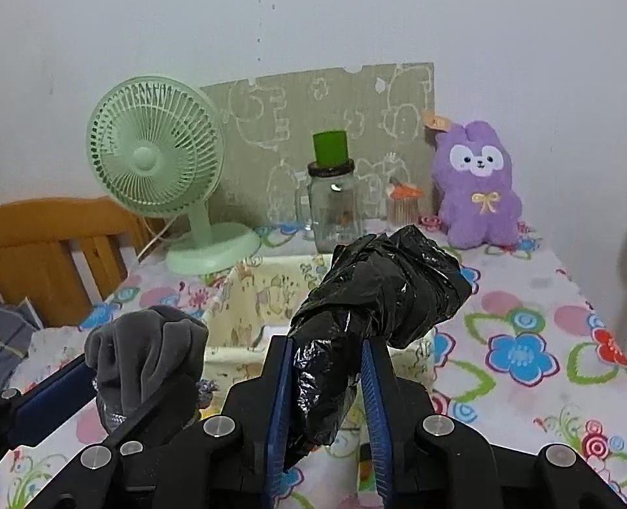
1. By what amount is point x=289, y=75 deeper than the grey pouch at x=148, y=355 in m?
0.516 m
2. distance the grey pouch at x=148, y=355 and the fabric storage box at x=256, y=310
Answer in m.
0.312 m
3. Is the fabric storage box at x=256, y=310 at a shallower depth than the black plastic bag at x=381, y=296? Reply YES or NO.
NO
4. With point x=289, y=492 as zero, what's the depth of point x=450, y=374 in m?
0.091 m
